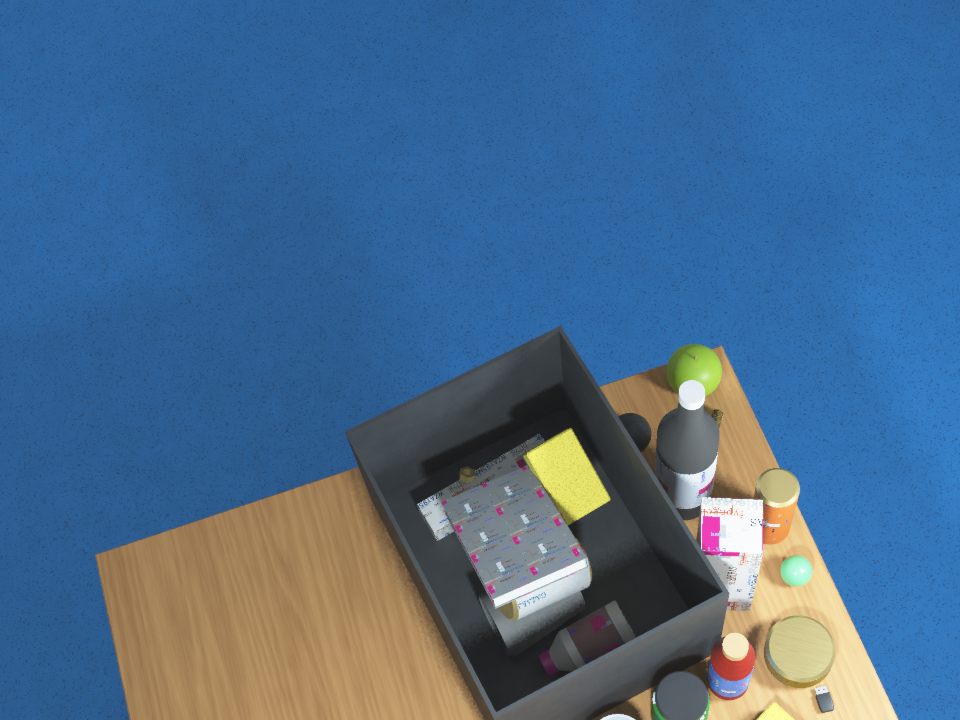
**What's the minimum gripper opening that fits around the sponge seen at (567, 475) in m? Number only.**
0.07

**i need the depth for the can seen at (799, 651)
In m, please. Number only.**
1.82

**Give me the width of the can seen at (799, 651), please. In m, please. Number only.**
0.08

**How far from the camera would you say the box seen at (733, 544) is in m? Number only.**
1.71

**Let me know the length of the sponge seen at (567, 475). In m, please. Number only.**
0.10

